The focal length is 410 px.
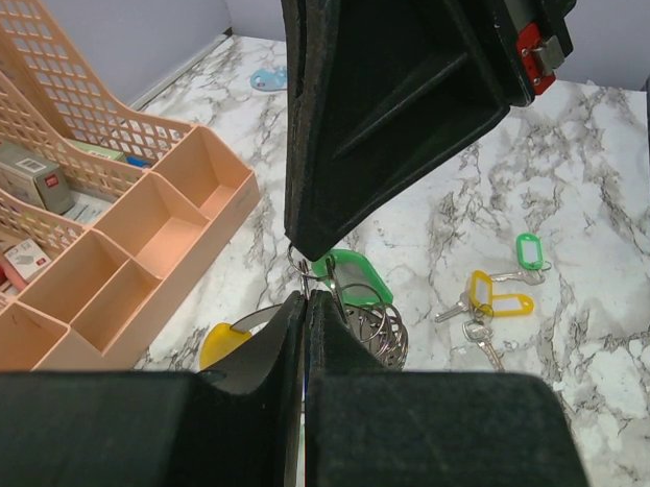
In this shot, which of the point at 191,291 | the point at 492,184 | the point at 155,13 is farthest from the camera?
the point at 155,13

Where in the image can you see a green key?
(352,277)

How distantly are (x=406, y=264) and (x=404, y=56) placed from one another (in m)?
0.308

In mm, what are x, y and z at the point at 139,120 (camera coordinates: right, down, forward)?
(-217, -144, 479)

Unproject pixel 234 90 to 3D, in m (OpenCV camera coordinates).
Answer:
(-0.146, -0.247, 0.663)

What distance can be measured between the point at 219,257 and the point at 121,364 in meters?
0.141

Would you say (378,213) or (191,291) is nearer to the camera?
(191,291)

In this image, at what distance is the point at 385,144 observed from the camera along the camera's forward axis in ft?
0.436

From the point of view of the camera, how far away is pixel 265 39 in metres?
0.775

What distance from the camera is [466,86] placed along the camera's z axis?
0.125 meters

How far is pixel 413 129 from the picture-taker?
13.4 centimetres

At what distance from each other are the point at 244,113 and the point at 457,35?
1.795ft

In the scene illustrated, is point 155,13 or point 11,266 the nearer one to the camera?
point 11,266

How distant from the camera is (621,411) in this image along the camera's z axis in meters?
0.309

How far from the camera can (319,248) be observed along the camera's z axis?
0.466 ft

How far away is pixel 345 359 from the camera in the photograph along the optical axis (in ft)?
0.275

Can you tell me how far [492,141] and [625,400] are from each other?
337mm

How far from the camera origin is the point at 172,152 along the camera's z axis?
16.55 inches
